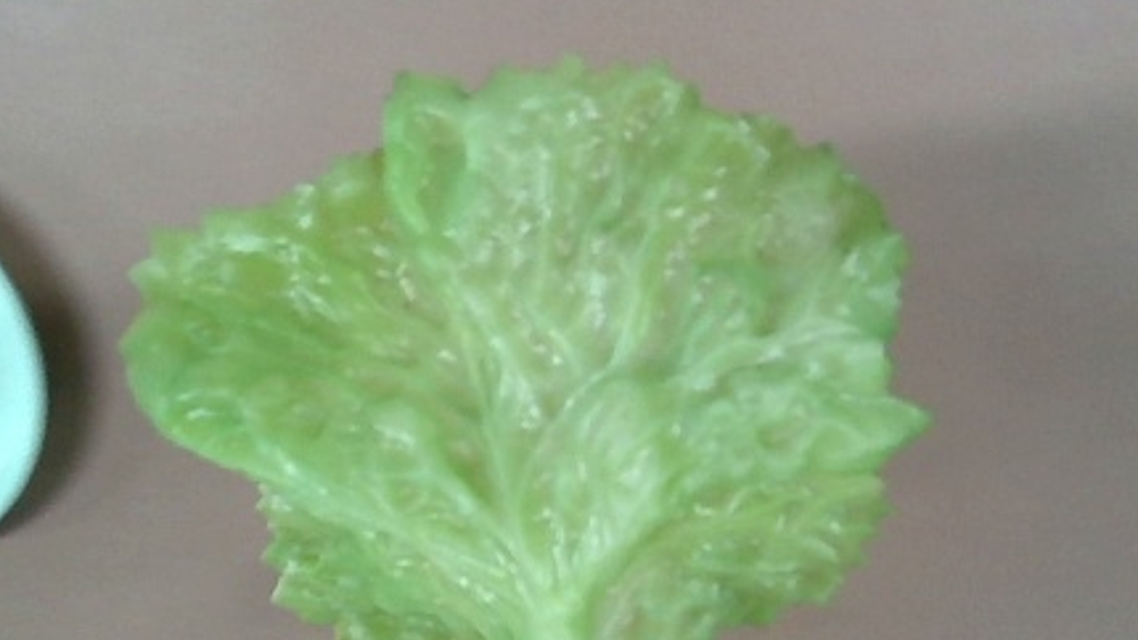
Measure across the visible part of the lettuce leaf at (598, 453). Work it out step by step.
True span ≈ 11.9 cm
Edge pixels: (164, 238), (844, 575)
Span in pixels = √((844 - 164)² + (575 - 238)²) = 759 px
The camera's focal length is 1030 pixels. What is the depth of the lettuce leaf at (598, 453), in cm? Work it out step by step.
Distance from the camera = focal length · true span / span in pixels = 1030 · 11.9 / 759 = 16.1 cm
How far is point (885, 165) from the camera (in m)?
0.44
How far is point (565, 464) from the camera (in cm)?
14.9
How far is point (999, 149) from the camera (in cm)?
44.2
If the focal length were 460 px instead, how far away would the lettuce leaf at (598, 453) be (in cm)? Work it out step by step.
Distance from the camera = focal length · true span / span in pixels = 460 · 11.9 / 759 = 7.2 cm
